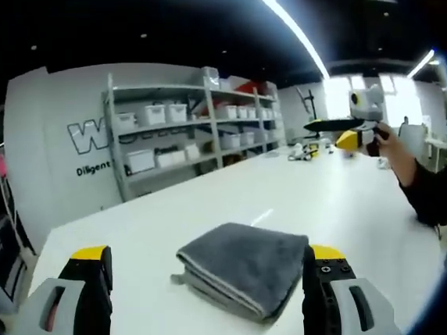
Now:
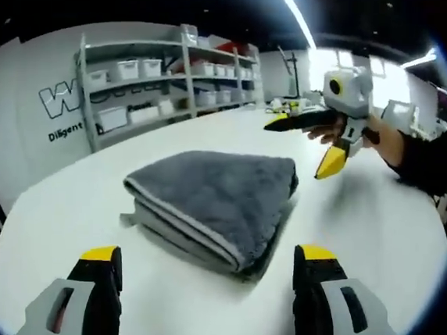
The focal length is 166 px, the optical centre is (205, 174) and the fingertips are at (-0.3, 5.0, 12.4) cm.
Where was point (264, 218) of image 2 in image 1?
[280, 286]
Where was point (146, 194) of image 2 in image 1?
[195, 265]
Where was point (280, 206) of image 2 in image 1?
[291, 277]
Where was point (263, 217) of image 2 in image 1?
[280, 286]
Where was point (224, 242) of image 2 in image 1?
[254, 303]
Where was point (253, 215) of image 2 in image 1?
[273, 285]
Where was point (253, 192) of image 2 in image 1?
[274, 267]
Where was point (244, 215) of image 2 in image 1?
[267, 285]
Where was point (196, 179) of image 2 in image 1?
[235, 255]
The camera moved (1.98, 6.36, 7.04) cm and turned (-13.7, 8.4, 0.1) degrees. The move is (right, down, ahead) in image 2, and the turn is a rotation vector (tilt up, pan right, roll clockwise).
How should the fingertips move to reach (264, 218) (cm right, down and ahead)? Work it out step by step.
In image 1: (280, 286)
Lens distortion: too large to triangulate
Depth: about 14.3 cm
Right of the camera: about 5.5 cm
Down from the camera: about 4.0 cm
From the fingertips = (right, down, depth) - fingertips = (5.5, 4.0, 14.3) - (-0.3, 5.0, 12.4) = (5.8, -1.0, 1.9) cm
If I closed now, would that point be between the fingertips? no
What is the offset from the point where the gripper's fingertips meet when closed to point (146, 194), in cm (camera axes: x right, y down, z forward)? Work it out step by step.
In image 1: (195, 265)
Lens distortion: too large to triangulate
Depth: about 18.6 cm
Right of the camera: about -6.9 cm
Down from the camera: about 2.3 cm
From the fingertips = (right, down, depth) - fingertips = (-6.9, 2.3, 18.6) - (-0.3, 5.0, 12.4) = (-6.6, -2.7, 6.2) cm
If I closed now, would that point be between the fingertips? no
